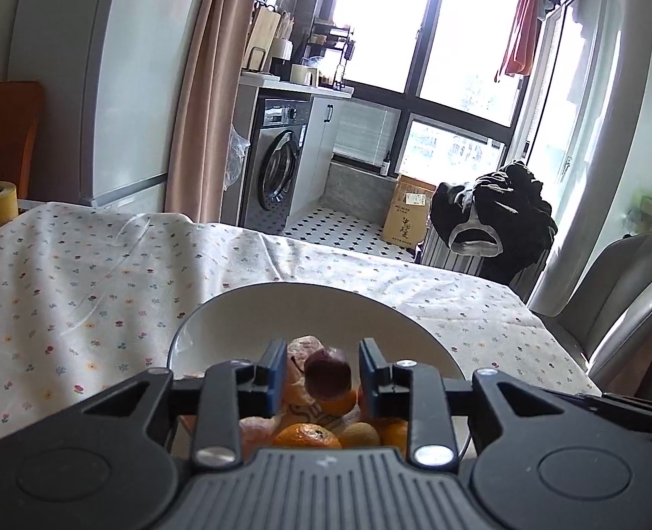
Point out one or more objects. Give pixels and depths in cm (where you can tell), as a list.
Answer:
- dark purple fruit (328, 371)
- white bowl (249, 310): 29.1 cm

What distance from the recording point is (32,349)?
21.0 centimetres

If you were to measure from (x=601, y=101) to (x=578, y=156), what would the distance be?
260 millimetres

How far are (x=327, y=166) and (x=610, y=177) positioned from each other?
204.5cm

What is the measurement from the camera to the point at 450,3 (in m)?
2.11

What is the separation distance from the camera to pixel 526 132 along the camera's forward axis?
7.210ft

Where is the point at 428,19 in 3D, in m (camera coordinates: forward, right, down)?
(2.209, 0.749, -1.779)

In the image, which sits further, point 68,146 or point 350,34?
point 350,34

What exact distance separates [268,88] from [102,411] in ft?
5.47

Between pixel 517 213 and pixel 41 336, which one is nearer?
pixel 41 336

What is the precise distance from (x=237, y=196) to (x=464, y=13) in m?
2.12

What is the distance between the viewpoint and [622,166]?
0.92 m

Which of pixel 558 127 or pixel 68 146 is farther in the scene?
pixel 558 127

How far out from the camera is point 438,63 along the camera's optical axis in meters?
2.35

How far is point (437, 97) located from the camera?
2466 mm

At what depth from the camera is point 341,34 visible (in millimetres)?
2409

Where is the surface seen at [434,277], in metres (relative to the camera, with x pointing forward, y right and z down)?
(0.491, 0.147, 0.018)

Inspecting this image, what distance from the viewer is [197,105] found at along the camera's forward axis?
3.451ft
